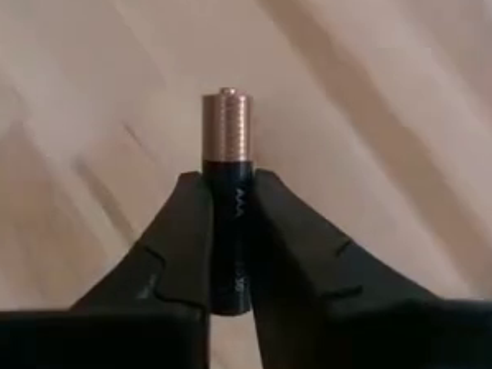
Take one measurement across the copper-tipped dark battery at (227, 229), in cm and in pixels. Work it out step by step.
Real span ≈ 4.0 cm
Edges: (227, 89), (227, 315)
Span in pixels = 315 − 89 = 226 px
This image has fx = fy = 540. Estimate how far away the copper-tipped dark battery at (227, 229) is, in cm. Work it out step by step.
Distance from the camera = focal length × real span / span in pixels = 540 × 4.0 / 226 = 9.6 cm
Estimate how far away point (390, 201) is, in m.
0.18
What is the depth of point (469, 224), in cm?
18.6
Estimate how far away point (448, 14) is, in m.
0.19
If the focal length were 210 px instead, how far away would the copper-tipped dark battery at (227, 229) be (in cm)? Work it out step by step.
Distance from the camera = focal length × real span / span in pixels = 210 × 4.0 / 226 = 3.7 cm
